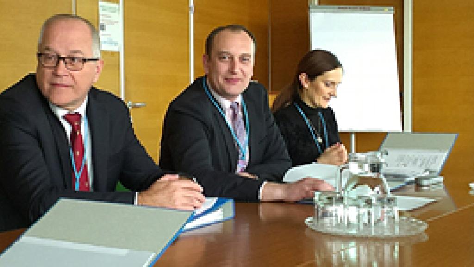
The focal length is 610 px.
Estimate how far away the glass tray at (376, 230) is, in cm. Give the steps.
Opposite edges: (307, 226), (428, 227)
Physical span ≈ 32.4 cm
Span in the image = sqrt((428 - 307)^2 + (227 - 226)^2) = 121 px
Depth = focal length * physical span / span in the image = 610 * 32.4 / 121 = 163.3 cm
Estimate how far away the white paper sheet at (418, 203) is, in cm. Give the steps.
Opposite edges: (396, 200), (436, 200)
Physical span ≈ 14.4 cm
Span in the image = 436 - 396 = 40 px
Depth = focal length * physical span / span in the image = 610 * 14.4 / 40 = 219.6 cm
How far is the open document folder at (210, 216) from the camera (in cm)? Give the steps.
Opposite edges: (183, 228), (234, 212)
Physical span ≈ 16.2 cm
Span in the image = sqrt((234 - 183)^2 + (228 - 212)^2) = 53 px
Depth = focal length * physical span / span in the image = 610 * 16.2 / 53 = 186.5 cm
